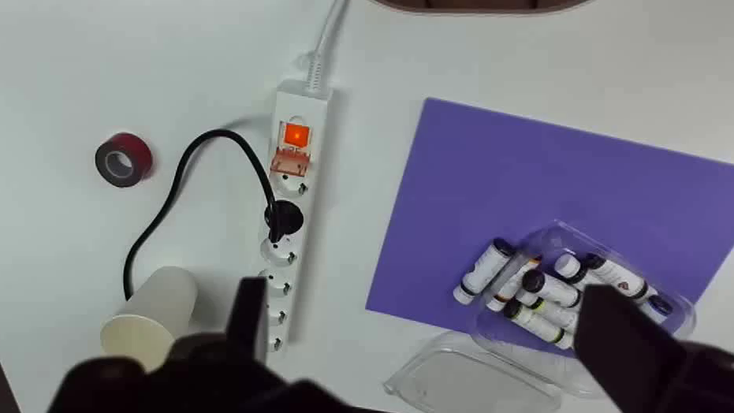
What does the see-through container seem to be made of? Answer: Clear plastic
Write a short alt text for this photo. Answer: A white table seen from above holds a power strip, a roll of tape, a white cup and small bottles in a clear container on a purple sheet.
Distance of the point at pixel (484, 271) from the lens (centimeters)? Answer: 60.3 centimeters.
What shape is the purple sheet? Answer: Rectangular
